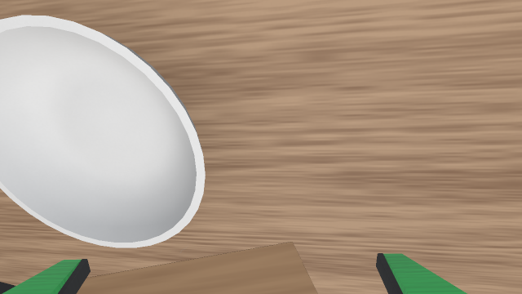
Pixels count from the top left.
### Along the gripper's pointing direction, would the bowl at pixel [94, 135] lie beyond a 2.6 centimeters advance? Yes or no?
yes

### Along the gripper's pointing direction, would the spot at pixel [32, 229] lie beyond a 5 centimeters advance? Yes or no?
yes

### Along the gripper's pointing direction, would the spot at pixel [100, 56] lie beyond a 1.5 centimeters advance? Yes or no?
yes

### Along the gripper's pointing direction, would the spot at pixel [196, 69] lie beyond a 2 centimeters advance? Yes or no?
yes

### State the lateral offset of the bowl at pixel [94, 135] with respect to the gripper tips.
left: 5.8 centimeters

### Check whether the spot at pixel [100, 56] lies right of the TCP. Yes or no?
no

